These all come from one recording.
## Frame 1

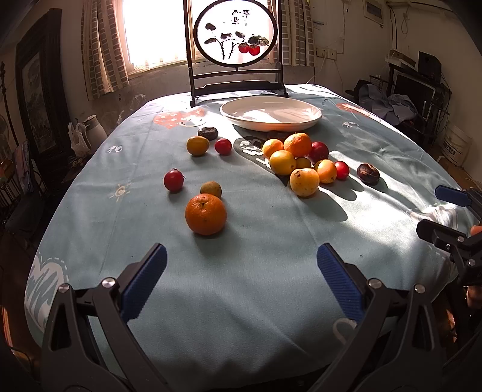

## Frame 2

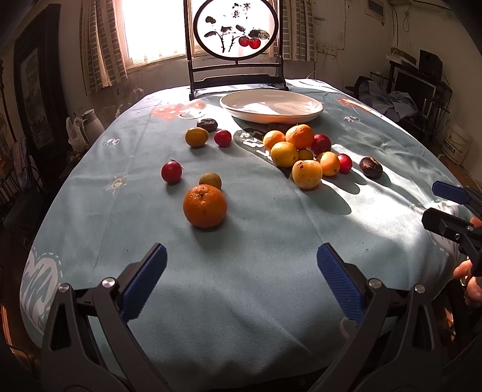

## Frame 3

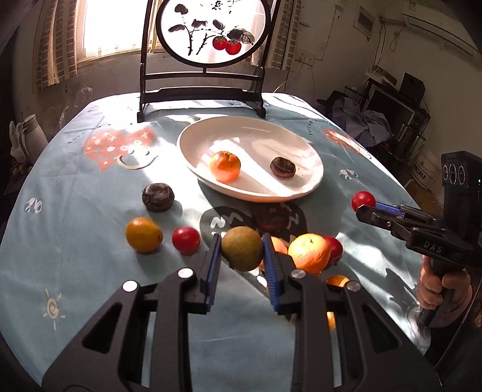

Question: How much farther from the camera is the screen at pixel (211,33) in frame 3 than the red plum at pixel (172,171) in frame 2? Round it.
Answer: 4 inches

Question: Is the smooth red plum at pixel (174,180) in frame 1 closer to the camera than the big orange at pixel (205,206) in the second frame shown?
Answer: no

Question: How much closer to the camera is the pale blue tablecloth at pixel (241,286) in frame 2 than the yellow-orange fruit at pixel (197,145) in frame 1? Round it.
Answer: 7 inches

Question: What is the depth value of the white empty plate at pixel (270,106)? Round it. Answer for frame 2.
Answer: roughly 18 inches

